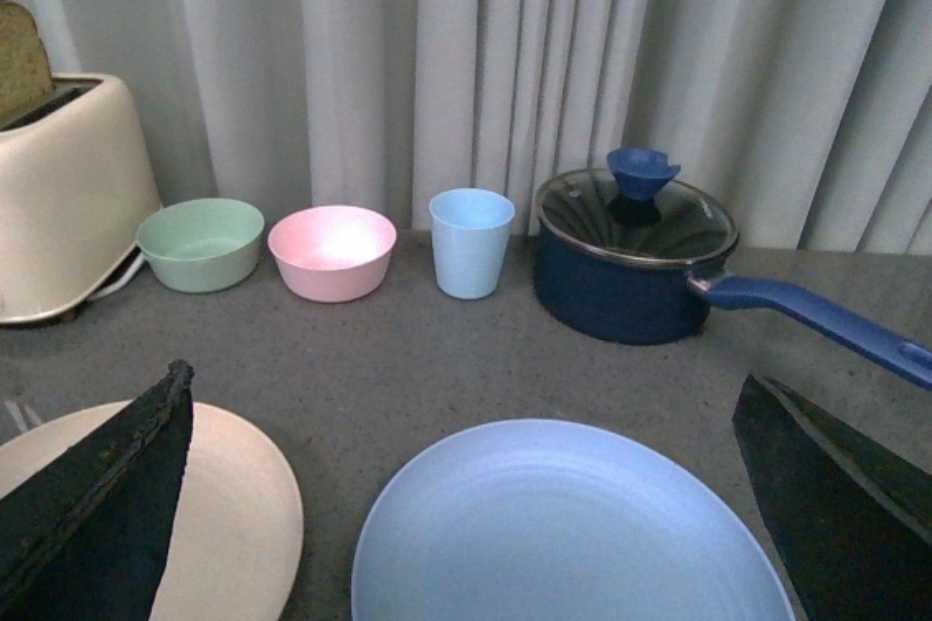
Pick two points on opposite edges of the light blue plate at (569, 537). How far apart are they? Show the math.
Actual size ≈ 21.5 cm
Edge pixels: (363, 526), (744, 526)
Size in the image = 744 - 363 = 381 px
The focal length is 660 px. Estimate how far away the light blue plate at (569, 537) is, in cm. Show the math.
Depth = focal length × actual size / size in the image = 660 × 21.5 / 381 = 37.2 cm
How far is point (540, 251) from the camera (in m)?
0.58
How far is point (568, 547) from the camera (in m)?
0.38
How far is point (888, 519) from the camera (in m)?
0.07
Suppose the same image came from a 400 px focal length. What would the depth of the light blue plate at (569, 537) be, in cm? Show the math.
Depth = focal length × actual size / size in the image = 400 × 21.5 / 381 = 22.6 cm
